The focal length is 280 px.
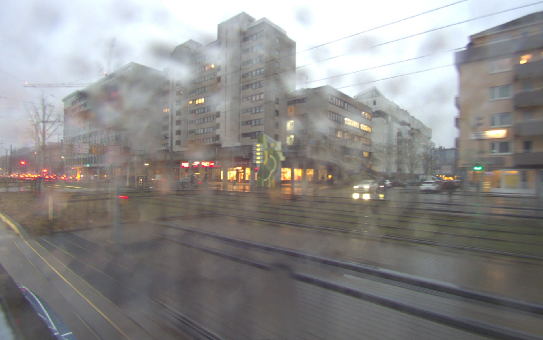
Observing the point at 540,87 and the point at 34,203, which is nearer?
the point at 34,203

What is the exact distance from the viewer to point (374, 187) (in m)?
34.3

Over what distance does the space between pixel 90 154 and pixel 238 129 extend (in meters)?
30.9

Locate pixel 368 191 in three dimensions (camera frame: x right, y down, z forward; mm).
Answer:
(11872, 2570, 33163)

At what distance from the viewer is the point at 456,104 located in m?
38.3

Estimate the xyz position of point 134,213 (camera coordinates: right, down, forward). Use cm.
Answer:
(-497, 162, 1057)

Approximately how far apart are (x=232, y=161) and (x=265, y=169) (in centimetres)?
933

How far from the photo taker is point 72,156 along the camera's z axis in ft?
169

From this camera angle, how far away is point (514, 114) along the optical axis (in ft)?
91.5

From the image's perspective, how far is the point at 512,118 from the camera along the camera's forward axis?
28.1 m

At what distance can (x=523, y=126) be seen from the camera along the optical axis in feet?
86.2

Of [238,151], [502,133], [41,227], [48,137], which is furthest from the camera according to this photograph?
[238,151]

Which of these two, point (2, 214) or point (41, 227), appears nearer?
point (41, 227)

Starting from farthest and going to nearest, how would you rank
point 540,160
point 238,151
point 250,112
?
point 250,112
point 238,151
point 540,160

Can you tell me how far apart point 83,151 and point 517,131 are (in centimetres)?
6335

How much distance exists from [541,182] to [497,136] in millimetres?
5473

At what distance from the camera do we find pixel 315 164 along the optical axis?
57.7 meters

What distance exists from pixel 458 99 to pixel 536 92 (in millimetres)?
12016

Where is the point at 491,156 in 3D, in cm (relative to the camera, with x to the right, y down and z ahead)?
(2293, -122, 2885)

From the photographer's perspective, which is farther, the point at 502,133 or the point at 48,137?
the point at 502,133

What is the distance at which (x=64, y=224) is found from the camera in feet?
25.0

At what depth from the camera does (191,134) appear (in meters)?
79.8

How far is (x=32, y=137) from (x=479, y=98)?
3848 cm
